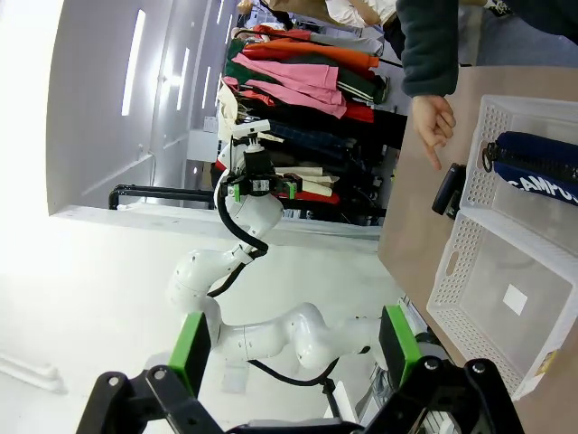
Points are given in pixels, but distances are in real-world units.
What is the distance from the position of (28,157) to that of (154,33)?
7.236 ft

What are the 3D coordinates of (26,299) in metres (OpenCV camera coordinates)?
(-2.078, 0.595, 1.904)

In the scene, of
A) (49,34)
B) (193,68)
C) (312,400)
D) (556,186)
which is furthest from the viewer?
(193,68)

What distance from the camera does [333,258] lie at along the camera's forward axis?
202.5cm

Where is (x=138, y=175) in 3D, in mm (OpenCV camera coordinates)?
(-1788, -552, 3491)

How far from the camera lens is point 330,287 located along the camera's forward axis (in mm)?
2086

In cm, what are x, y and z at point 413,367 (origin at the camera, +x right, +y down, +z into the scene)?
(3.9, 4.7, 9.5)

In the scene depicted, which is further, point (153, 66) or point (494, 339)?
point (153, 66)

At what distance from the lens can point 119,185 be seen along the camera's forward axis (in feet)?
6.905

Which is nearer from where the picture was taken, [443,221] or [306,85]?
[443,221]

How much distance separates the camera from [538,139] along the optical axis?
37.7 centimetres

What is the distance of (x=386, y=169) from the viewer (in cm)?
294.1

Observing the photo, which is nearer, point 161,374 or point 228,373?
point 161,374

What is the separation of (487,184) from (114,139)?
3.033m

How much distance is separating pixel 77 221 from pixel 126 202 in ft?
2.333

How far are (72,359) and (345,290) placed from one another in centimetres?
225.4

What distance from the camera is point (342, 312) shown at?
2.152 m

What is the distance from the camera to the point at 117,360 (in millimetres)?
2104

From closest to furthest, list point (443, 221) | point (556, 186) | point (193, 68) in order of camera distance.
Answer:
1. point (556, 186)
2. point (443, 221)
3. point (193, 68)

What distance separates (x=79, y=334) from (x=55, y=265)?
0.577 meters

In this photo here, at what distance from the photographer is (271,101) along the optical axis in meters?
1.702

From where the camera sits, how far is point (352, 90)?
5.383 ft

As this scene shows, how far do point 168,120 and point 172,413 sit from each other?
4806mm
